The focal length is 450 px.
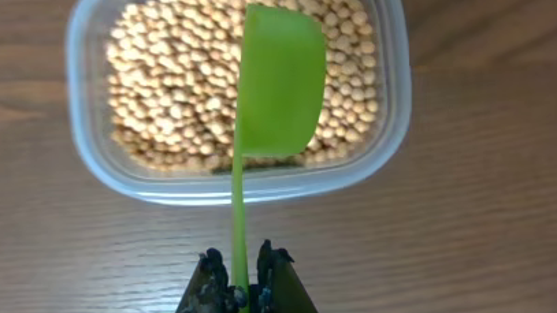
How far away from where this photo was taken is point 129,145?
22.7 centimetres

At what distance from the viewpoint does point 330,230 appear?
281 millimetres

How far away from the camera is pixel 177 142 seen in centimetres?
22.7

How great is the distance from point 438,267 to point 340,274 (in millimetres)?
59

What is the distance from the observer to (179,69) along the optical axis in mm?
225

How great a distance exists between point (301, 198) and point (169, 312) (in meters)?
0.112

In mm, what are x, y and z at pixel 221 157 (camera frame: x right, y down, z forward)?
(-30, 1, 226)

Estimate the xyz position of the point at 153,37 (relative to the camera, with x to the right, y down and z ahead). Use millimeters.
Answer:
(-64, -62, 221)

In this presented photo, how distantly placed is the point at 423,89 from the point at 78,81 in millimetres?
198

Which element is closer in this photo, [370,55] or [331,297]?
[370,55]

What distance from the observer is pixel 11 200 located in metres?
0.278

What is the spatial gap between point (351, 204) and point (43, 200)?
19.8cm

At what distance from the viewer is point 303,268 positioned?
0.923 ft

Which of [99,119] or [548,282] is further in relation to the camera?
[548,282]

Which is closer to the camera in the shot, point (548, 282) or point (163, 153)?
point (163, 153)

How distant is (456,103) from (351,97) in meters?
0.088

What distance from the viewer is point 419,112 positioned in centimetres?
27.8

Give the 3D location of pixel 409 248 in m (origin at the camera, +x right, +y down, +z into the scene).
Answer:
(0.078, 0.055, 0.281)

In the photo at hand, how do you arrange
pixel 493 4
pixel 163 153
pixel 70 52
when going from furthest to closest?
pixel 493 4 → pixel 163 153 → pixel 70 52

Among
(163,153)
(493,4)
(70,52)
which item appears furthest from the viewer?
(493,4)

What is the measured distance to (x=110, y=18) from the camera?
0.701ft

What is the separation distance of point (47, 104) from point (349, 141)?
0.641 ft

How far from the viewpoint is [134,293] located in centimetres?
28.1
